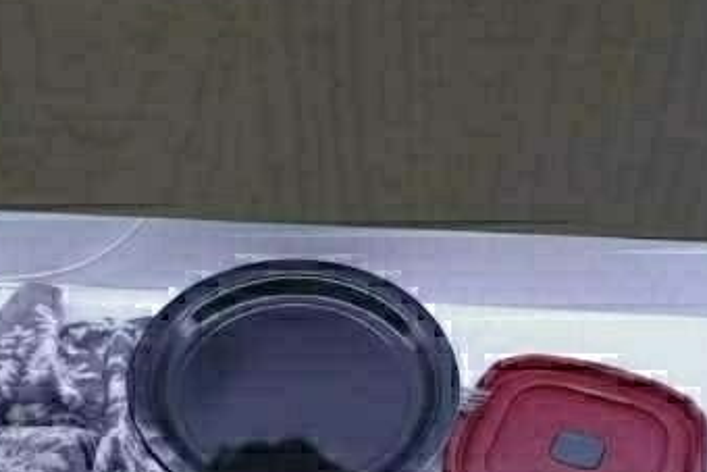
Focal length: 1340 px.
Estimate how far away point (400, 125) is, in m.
0.469
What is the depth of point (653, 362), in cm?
90.4
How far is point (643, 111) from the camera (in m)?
0.458
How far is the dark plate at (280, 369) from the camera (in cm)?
87.0
